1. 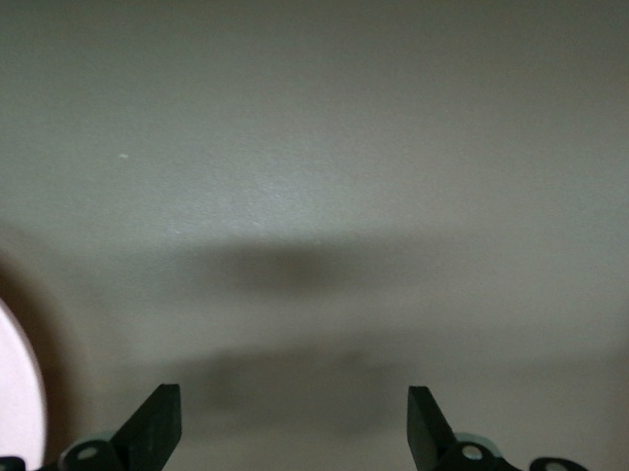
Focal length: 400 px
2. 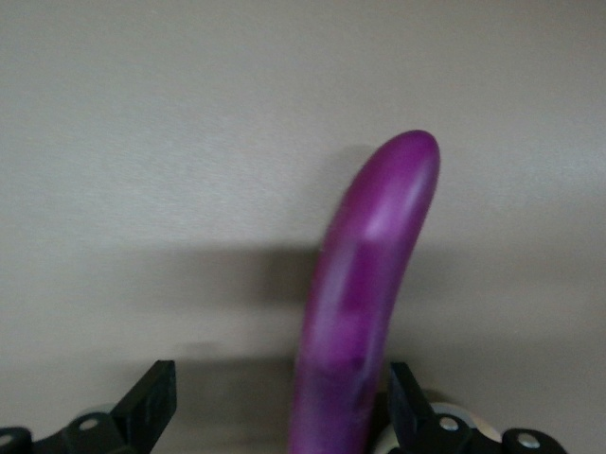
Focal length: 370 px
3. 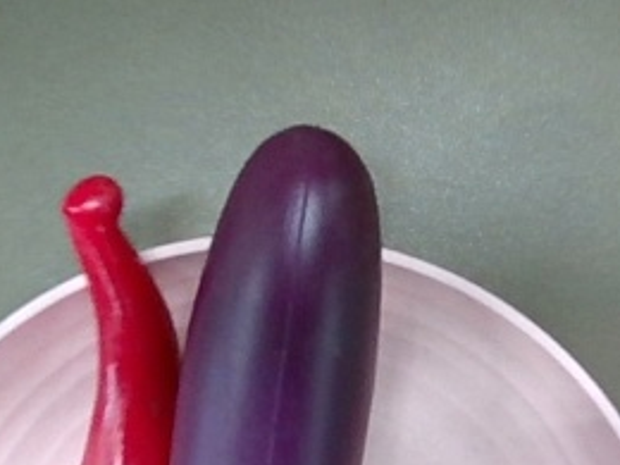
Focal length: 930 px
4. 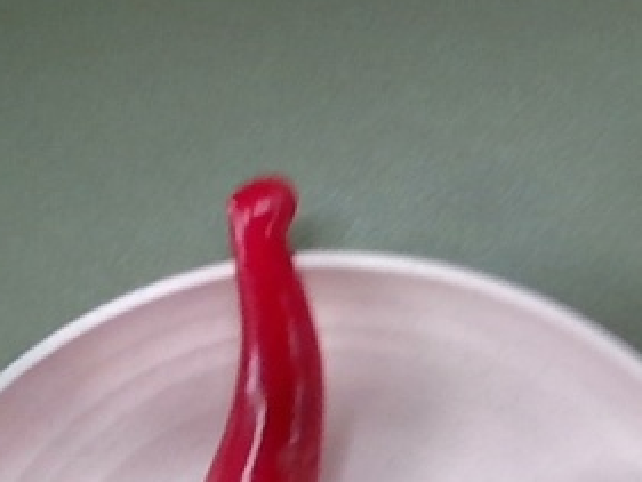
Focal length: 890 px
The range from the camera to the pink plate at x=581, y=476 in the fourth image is 18.1 centimeters.
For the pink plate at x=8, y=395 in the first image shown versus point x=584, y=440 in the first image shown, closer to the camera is the pink plate at x=8, y=395 in the first image shown.
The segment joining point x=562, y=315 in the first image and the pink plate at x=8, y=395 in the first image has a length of 29.2 centimeters.
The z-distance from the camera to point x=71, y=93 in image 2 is 17.1 centimeters.
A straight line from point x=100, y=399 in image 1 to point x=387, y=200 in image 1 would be 18.4 centimeters long.
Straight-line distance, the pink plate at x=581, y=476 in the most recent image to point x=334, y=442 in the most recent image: 5.3 centimeters.
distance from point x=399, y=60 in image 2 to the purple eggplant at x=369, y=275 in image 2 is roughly 11.8 centimeters
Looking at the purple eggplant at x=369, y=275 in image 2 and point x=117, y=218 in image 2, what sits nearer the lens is the purple eggplant at x=369, y=275 in image 2.
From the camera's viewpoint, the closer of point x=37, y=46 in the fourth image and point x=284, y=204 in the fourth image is point x=284, y=204 in the fourth image.
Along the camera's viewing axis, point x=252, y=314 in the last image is 16.8 centimeters out.
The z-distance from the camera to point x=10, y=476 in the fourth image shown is 17.9 centimeters.
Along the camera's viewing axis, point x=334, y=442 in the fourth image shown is 18.7 centimeters out.
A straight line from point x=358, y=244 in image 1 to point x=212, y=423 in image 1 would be 12.4 centimeters long.
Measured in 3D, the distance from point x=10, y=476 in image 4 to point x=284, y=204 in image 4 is 7.9 centimeters.
